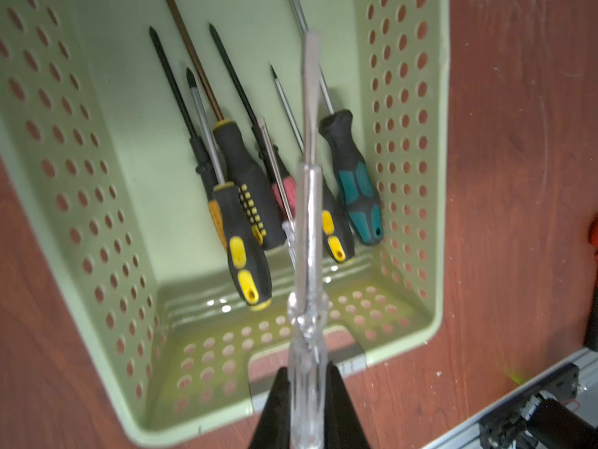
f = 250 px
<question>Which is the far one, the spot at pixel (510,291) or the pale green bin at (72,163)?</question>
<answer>the spot at pixel (510,291)</answer>
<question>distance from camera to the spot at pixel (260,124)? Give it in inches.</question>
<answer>7.9 in</answer>
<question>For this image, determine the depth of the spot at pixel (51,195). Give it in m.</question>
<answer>0.121 m</answer>
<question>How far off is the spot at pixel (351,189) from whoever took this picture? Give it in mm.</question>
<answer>210 mm</answer>
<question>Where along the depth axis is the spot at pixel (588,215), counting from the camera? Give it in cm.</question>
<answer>34.1 cm</answer>
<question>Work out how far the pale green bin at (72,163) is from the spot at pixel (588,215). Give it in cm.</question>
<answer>56.8 cm</answer>
